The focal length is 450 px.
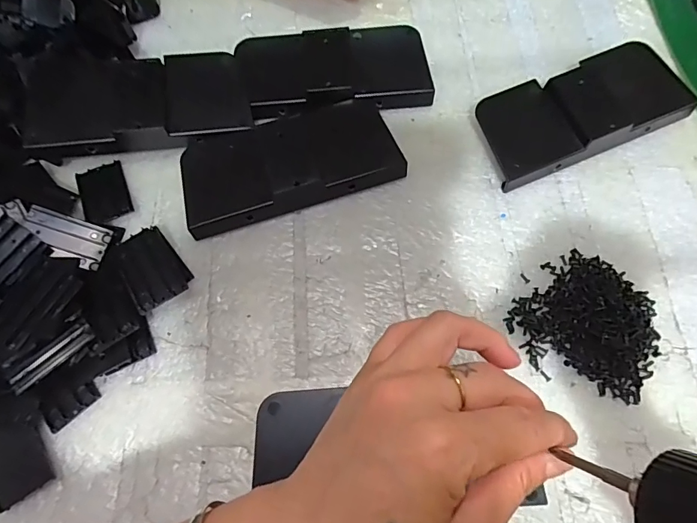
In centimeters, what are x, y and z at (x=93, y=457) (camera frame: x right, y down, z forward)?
(-16.3, 12.5, 28.6)

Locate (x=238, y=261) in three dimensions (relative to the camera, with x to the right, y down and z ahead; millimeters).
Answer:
(-81, 0, 331)

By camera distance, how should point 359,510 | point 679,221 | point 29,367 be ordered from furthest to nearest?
1. point 679,221
2. point 29,367
3. point 359,510

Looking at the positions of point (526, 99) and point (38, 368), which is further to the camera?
point (526, 99)

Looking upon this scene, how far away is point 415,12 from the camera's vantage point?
0.413m

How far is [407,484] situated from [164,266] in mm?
236

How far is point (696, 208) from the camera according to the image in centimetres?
33.1

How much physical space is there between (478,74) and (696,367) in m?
0.274

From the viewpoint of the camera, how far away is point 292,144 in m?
0.331

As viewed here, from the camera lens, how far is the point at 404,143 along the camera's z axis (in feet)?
1.175

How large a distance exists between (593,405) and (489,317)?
0.083 metres

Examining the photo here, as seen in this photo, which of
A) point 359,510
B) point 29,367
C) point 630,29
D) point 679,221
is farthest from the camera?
point 630,29

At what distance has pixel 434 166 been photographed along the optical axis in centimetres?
35.3

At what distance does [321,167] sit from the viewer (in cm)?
32.9

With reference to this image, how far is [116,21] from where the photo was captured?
0.379 meters

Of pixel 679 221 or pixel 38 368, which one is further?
pixel 679 221

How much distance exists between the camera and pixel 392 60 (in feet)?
1.205

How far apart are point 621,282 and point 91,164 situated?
408 mm

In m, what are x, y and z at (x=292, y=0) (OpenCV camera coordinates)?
(-0.053, -0.246, 0.422)

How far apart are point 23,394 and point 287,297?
6.90 inches

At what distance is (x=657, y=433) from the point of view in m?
0.280

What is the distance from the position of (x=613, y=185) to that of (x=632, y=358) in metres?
0.132

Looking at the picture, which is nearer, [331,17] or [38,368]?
[38,368]
